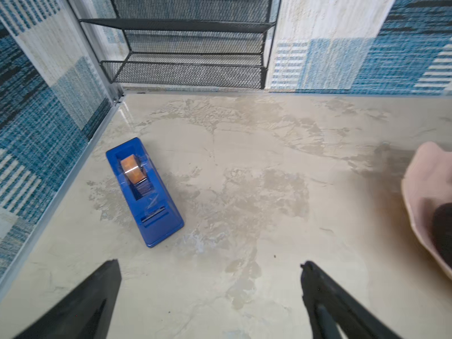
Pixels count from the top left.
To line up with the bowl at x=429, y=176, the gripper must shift right.
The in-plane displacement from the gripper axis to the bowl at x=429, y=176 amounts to 0.327 m to the right and 0.055 m down.
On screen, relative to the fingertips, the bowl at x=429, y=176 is higher.
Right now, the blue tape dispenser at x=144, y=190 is 0.213 m from the gripper tips.
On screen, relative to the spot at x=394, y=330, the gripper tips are higher.
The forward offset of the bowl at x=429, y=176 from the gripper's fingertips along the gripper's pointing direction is 0.183 m.
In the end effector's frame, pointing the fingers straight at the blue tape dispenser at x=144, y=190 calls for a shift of 0.100 m to the left and 0.072 m down.
